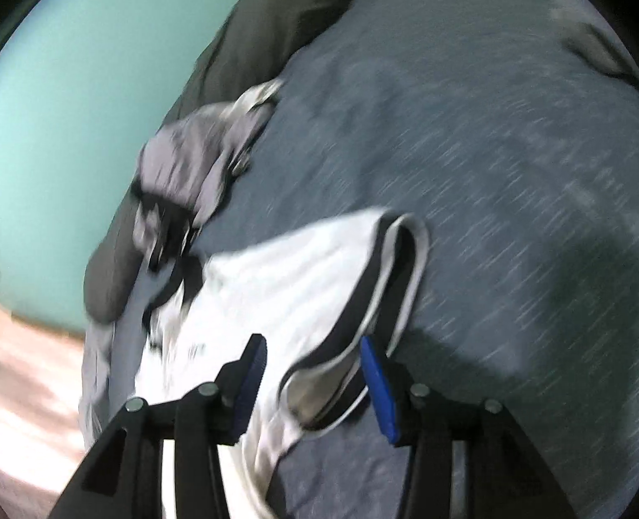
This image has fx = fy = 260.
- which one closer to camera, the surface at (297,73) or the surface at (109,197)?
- the surface at (297,73)
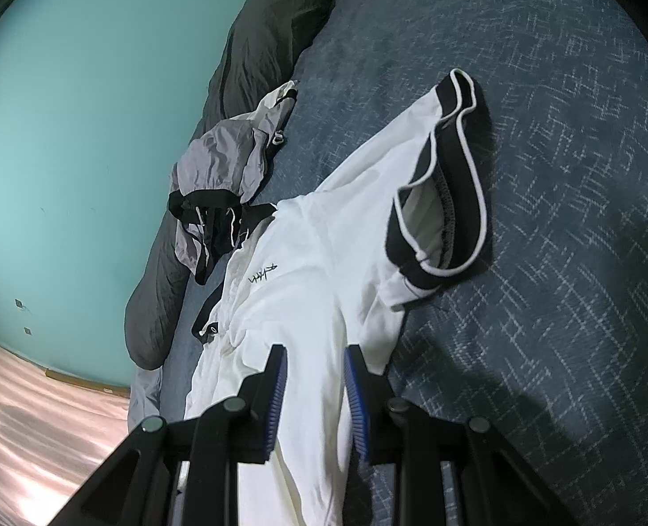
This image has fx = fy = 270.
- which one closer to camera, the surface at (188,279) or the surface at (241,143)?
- the surface at (241,143)
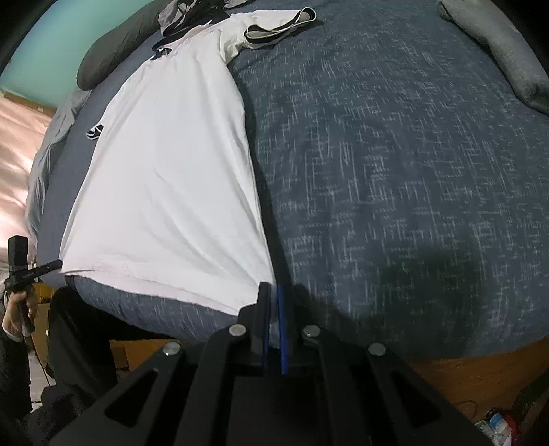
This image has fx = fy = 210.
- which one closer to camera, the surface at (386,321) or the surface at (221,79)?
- the surface at (386,321)
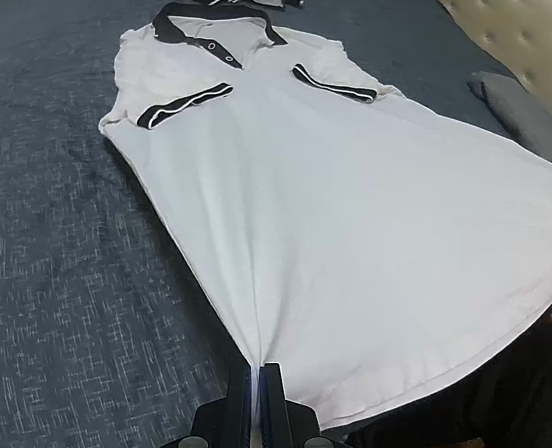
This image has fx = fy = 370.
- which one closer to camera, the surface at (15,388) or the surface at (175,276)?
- the surface at (15,388)
